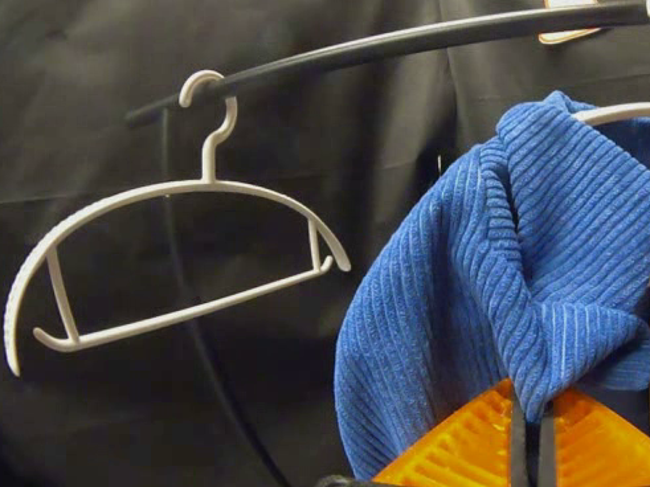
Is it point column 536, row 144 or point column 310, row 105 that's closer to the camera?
point column 536, row 144

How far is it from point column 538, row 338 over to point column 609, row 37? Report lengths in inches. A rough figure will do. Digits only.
29

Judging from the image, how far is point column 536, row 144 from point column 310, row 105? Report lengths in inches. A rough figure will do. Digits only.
26

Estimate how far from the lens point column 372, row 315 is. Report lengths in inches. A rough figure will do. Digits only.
6

